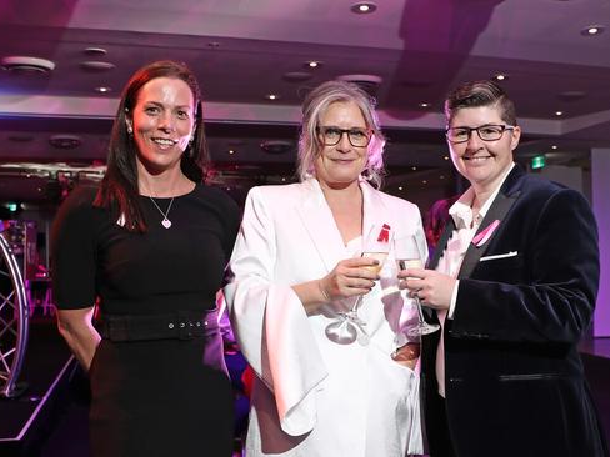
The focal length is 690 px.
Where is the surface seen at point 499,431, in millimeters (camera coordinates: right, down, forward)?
(504, 527, 1772)

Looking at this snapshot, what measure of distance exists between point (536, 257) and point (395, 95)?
703cm

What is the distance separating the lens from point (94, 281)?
6.20 ft

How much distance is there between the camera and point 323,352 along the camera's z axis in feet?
6.17

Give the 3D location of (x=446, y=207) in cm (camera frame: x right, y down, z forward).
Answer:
(48, -7, 233)

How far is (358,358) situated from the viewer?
1.88 metres

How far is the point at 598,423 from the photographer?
5.99ft

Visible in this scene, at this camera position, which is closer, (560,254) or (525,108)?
(560,254)

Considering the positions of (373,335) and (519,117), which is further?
(519,117)

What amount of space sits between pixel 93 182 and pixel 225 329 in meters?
0.66

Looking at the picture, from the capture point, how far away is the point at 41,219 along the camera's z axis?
737 inches

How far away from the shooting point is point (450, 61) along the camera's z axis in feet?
22.3

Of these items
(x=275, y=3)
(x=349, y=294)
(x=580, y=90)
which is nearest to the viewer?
(x=349, y=294)

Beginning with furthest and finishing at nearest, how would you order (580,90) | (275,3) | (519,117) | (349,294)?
1. (519,117)
2. (580,90)
3. (275,3)
4. (349,294)

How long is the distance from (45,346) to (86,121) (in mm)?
3054

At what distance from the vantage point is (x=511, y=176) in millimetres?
1921

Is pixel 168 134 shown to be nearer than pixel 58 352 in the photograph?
Yes

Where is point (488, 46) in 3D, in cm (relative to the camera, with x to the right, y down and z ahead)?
(172, -171, 642)

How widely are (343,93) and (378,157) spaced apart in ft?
0.85

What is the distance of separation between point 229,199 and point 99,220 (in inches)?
16.5

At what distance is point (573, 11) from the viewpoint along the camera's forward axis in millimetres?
5539

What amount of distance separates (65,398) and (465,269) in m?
5.69

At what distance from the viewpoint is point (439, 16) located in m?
5.61
